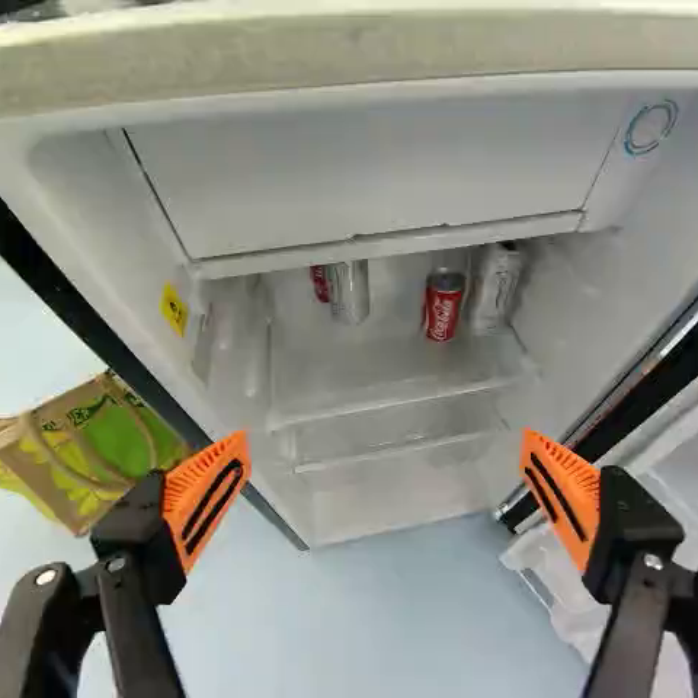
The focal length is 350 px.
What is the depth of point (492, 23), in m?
0.119
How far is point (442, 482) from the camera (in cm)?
78.8
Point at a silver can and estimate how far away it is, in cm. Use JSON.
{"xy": [495, 288], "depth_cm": 47.5}
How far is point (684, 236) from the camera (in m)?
0.271
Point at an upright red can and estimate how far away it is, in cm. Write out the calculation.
Location: (441, 309)
Edge pixels: (437, 340), (447, 270)
Span in the image = √((447 − 437)² + (340 − 270)²) = 71 px
True span ≈ 10.7 cm
Depth = focal length × true span / span in the image = 350 × 10.7 / 71 = 52.7 cm
